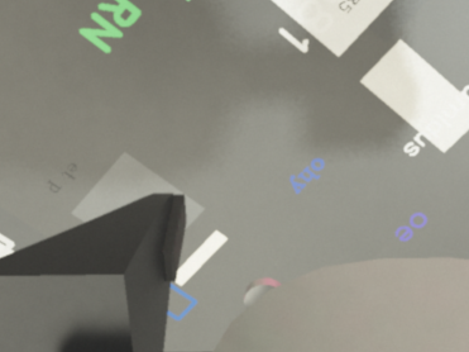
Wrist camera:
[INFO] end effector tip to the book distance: 2.2 inches
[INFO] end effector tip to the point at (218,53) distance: 1.9 inches
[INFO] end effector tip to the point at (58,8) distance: 3.0 inches
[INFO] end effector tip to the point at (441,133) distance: 1.7 inches
